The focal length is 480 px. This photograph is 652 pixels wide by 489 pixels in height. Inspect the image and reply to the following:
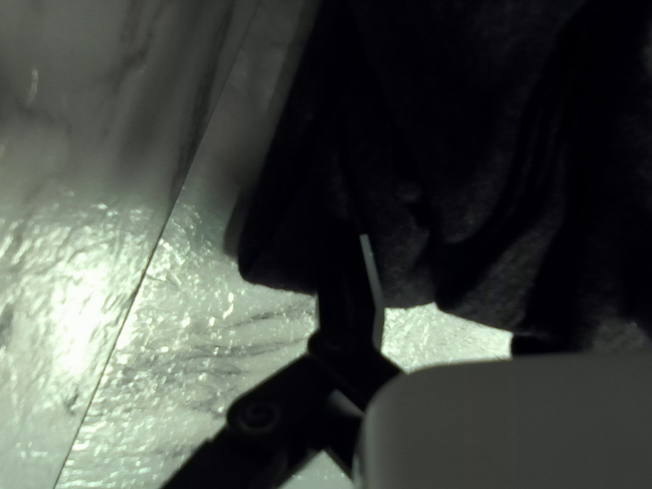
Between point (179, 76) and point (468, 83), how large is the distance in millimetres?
70

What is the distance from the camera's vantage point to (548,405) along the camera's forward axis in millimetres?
75

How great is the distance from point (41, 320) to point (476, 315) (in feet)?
0.382

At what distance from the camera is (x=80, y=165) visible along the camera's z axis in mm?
111

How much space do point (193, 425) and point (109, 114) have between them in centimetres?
10.8

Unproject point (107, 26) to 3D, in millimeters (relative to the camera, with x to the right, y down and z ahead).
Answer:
(-46, -46, 104)

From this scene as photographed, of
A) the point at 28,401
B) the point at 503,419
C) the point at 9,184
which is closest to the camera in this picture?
the point at 503,419

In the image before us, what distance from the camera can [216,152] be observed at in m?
0.132

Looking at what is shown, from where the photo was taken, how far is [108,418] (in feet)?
0.473

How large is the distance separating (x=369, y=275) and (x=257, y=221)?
39 mm

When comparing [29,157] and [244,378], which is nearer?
[29,157]

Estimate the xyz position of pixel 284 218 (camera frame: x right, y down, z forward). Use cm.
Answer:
(-1.2, -0.7, 14.2)

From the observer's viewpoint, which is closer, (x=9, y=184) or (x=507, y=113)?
(x=9, y=184)

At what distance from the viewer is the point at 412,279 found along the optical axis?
0.148 metres

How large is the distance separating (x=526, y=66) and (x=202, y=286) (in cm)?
10.4

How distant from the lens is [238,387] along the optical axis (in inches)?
6.85

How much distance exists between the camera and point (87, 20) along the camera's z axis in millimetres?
101

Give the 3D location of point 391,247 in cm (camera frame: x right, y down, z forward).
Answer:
(1.8, 0.1, 14.2)

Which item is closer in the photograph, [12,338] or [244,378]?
[12,338]

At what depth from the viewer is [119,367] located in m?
0.139

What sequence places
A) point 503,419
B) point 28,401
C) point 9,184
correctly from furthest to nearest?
point 28,401 > point 9,184 > point 503,419

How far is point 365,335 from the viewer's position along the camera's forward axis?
111 millimetres

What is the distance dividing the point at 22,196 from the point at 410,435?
94 millimetres
